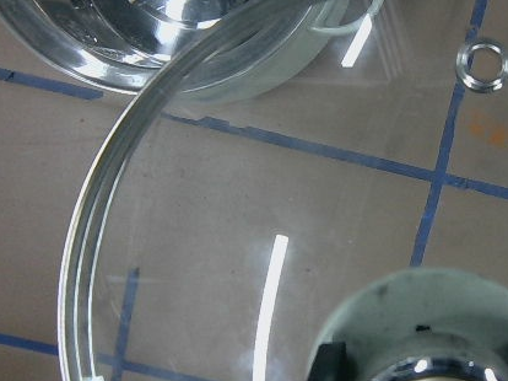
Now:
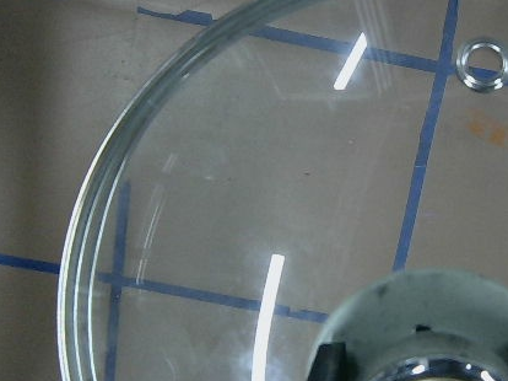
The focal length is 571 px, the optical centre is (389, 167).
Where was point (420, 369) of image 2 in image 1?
moved
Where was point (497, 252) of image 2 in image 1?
hidden
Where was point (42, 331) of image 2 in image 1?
out of view
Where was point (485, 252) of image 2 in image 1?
hidden
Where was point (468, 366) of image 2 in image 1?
moved
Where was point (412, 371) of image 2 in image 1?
moved
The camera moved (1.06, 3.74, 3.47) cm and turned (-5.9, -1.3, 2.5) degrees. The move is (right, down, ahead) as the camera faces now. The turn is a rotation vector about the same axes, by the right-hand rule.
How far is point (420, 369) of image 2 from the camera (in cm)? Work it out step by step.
Match in image 1: it moved, so can't triangulate
Depth by eye ≈ 13.0 cm
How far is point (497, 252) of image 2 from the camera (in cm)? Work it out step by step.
Match in image 1: hidden, so can't triangulate
Depth by eye ≈ 49.6 cm
